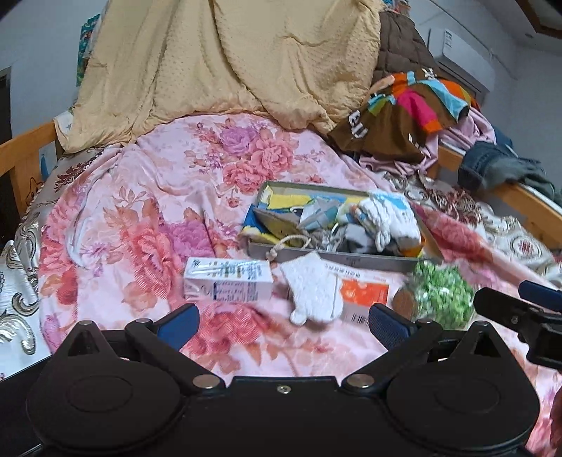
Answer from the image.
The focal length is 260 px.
estimated 3D distance, the point at x=97, y=424 to the point at x=297, y=21 (centimetres): 131.5
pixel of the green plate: Not in frame.
white carton (x, y): x=228, y=283
orange-and-white box visible: Yes.
the point at x=223, y=209 observed depth (centimetres): 52.6
